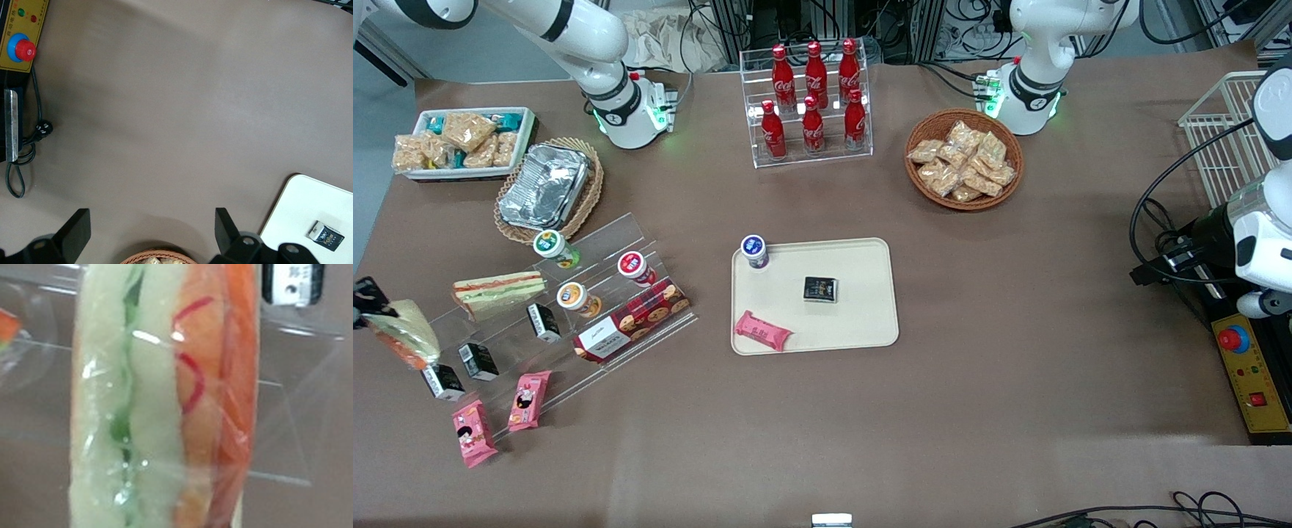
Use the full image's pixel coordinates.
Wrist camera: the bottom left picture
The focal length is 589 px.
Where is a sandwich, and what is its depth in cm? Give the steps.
Location: (160, 422)
Endpoints: (72, 409), (254, 415)
Span in pixels = sqrt((254 - 72)^2 + (415 - 409)^2) = 182 px
True span: about 4.1 cm
Depth = focal length * true span / span in pixels = 589 * 4.1 / 182 = 13.3 cm
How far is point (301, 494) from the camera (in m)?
0.438
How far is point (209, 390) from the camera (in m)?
0.127
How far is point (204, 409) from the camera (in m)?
0.126
